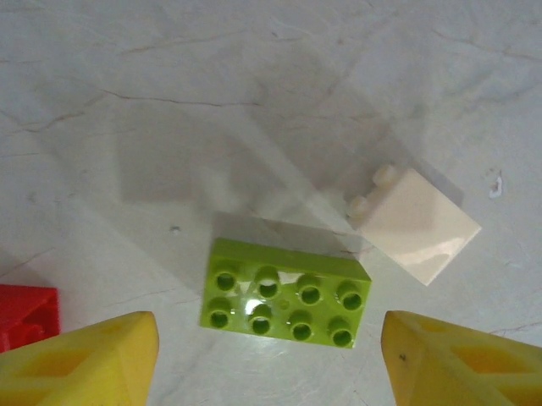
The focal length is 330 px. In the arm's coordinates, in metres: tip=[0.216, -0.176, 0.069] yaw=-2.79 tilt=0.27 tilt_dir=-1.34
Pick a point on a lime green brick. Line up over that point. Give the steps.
Lime green brick: pixel (286, 294)
Where the gripper would land: (265, 280)
Error right in the image ≈ 0.008 m
Error up in the image ≈ -0.007 m
Image right, in the arm's axes = (cos(yaw), sin(yaw)) = (cos(-2.79), sin(-2.79)) = (-0.939, -0.344)
Image up, in the arm's axes = (-sin(yaw), cos(yaw)) = (0.344, -0.939)
Move = error right × image right + error up × image up = 0.008 × (-0.939, -0.344) + (-0.007) × (0.344, -0.939) = (-0.010, 0.004) m
New position = tip + move = (0.216, -0.176) + (-0.010, 0.004) = (0.206, -0.172) m
Length of the move = √((-0.010)² + 0.004²) = 0.011 m
Lined up already (within 0.02 m)? 0.011 < 0.02, so yes
